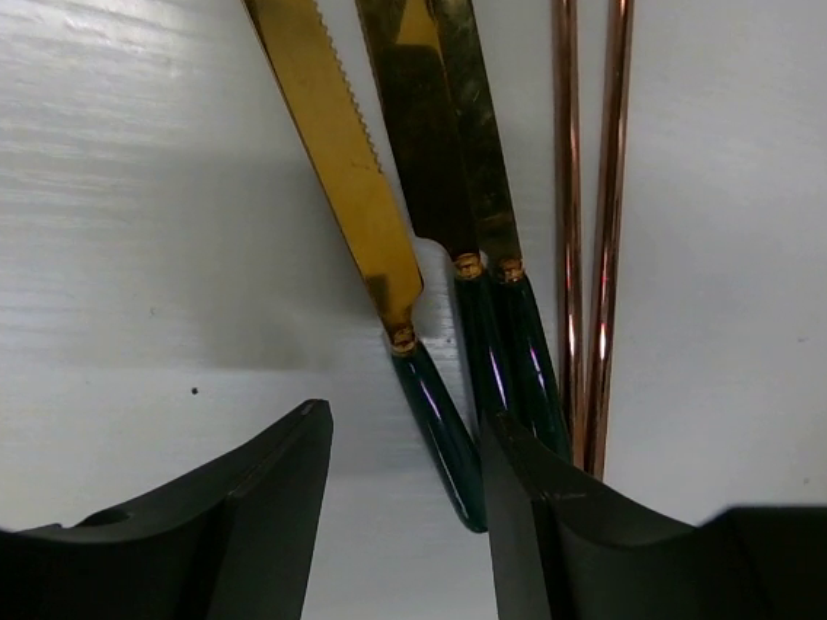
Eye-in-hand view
Q: how much do we shift the wrist sideways to center the fingers on the gold knife at <289, 22>
Give it in centimeters. Reply in plain English.
A: Estimate: 2.2 centimeters left.
Q: How far is the gold knife at <289, 22> in front of your fingers, counting only the direction they point? Give it in centimeters. Reply in plain English.
A: The gold knife at <289, 22> is 4.2 centimeters ahead.
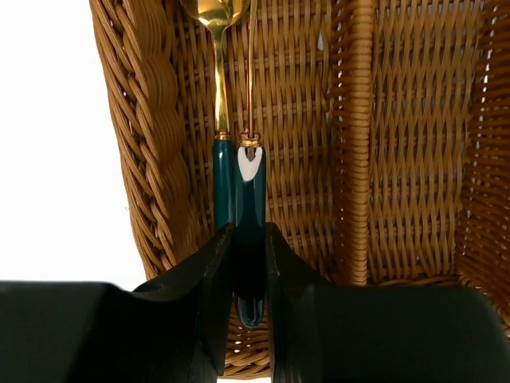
Q: how much do we shift the wrist sideways to center the fingers on the spoon at <217, 15>
Give it in centimeters. Reply in plain English.
A: Estimate: 1.8 centimeters left.
Q: How far is the spoon at <217, 15> in front of your fingers, counting only the direction they point? Give it in centimeters. Reply in plain English.
A: The spoon at <217, 15> is 8.9 centimeters ahead.
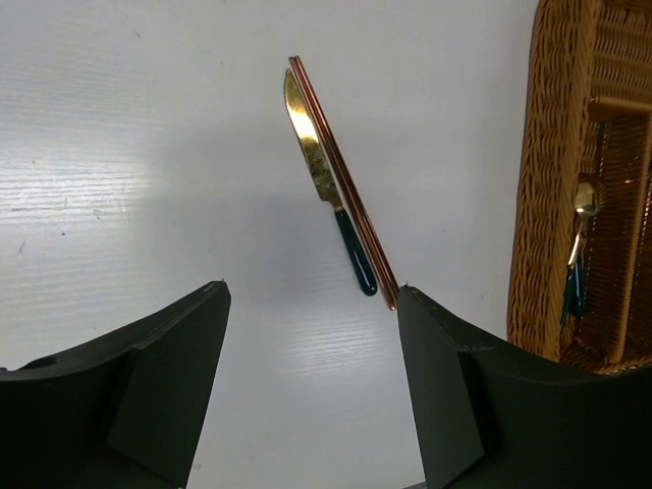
Q: how much do we shift the wrist sideways to center the fingers on the knife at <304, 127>
Give it in centimeters. Reply in plain English.
A: Estimate: 1.3 centimeters left.
Q: How far is the chopstick in front of your fingers, counting only the direction they point? Give it in centimeters. Reply in plain English.
A: The chopstick is 12.5 centimeters ahead.
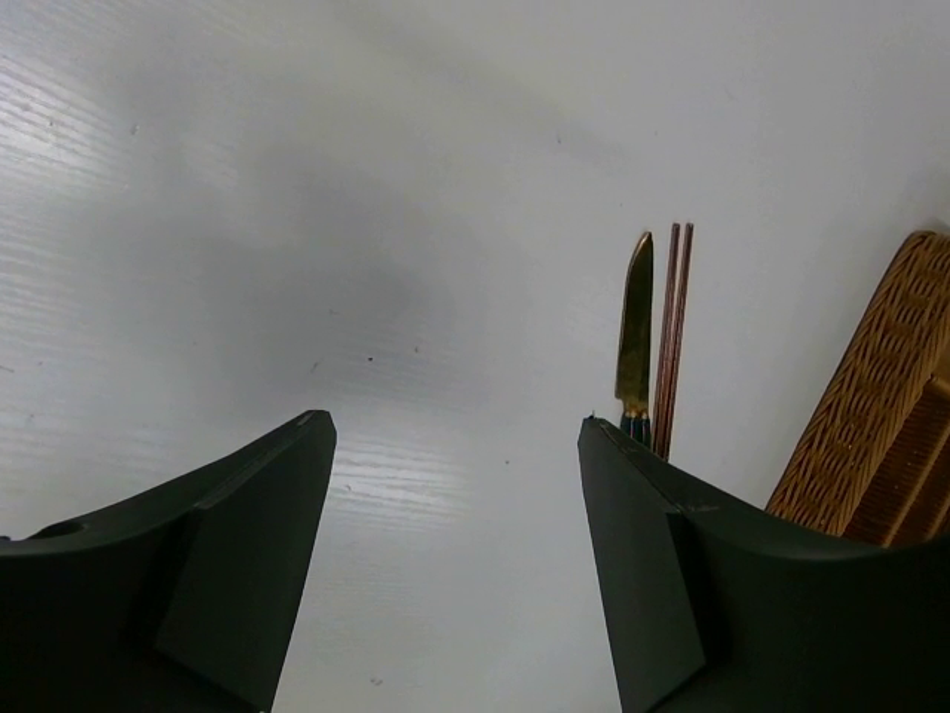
Q: how much do we shift the wrist sideways to center the fingers on the wicker tray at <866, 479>
Give it in centimeters. Reply in plain English.
A: Estimate: 30.4 centimeters right.
Q: How far is the wicker tray in front of your fingers, counting only the direction they point? Give it in centimeters. Reply in plain English.
A: The wicker tray is 13.2 centimeters ahead.
